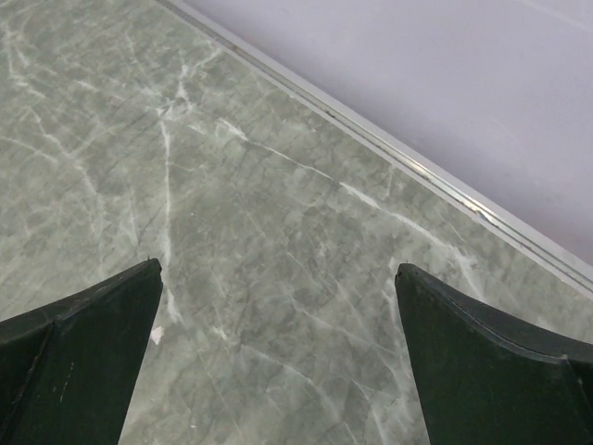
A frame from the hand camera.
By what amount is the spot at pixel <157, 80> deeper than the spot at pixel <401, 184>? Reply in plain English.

Around 50 mm deeper.

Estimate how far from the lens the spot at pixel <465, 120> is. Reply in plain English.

I'd say 300 mm.

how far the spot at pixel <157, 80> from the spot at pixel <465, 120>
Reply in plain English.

I get 251 mm.

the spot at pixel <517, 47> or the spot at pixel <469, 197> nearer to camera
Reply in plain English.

Going with the spot at pixel <517, 47>.

